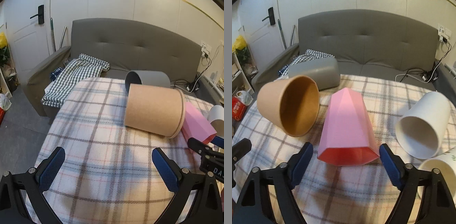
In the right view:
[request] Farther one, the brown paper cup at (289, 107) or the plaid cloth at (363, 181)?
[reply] brown paper cup
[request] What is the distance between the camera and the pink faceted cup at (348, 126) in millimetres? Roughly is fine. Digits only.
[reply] 101
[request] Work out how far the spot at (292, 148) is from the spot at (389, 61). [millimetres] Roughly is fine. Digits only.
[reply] 808
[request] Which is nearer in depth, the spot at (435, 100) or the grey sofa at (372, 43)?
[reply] spot at (435, 100)
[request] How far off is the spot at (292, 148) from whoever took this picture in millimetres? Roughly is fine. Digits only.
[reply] 147
